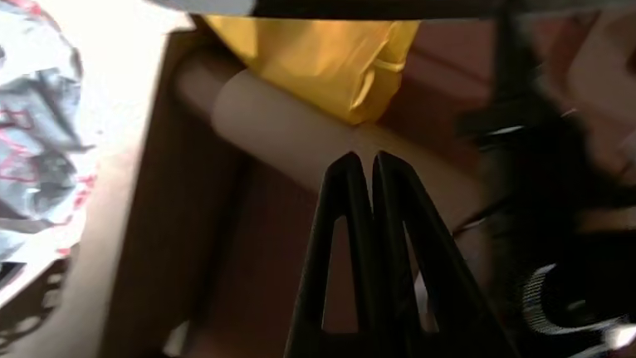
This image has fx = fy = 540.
The depth of point x=326, y=146 is 0.78m.
The depth of point x=209, y=324 is 1.41m.
The depth of point x=24, y=38 is 0.37m.
